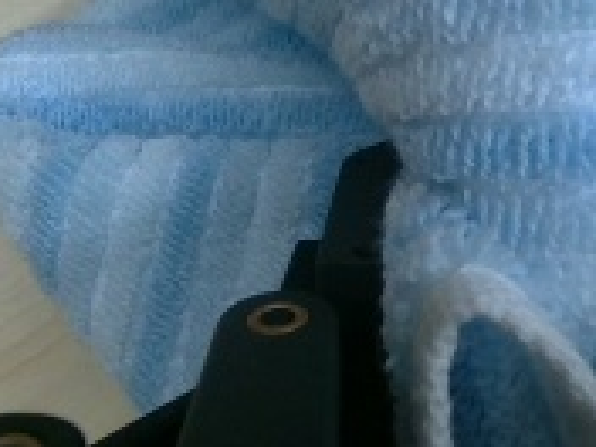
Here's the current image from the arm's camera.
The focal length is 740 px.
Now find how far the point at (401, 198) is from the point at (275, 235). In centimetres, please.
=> approx. 2.4 cm
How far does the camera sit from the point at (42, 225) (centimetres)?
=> approx. 10.7 cm
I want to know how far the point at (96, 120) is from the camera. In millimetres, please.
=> approx. 116 mm
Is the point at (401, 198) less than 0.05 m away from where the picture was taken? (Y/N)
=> N
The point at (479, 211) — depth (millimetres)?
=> approx. 79 mm
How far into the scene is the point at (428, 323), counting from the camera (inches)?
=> approx. 3.0 in
